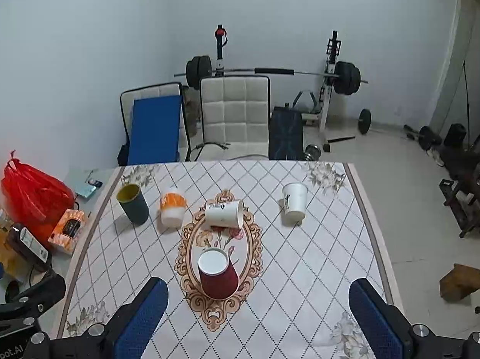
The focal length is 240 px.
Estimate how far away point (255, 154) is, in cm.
137.0
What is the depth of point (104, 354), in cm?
6.1
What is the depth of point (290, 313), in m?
0.488
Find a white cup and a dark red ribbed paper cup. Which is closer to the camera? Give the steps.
White cup: pixel (294, 193), depth ≈ 63.9 cm
Dark red ribbed paper cup: pixel (219, 279), depth ≈ 45.0 cm
Comparison: 45.0 < 63.9
Closer to the camera: dark red ribbed paper cup
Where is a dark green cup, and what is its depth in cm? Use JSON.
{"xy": [129, 197], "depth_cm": 60.6}
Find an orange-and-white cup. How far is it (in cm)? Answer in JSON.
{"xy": [172, 202], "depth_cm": 60.4}
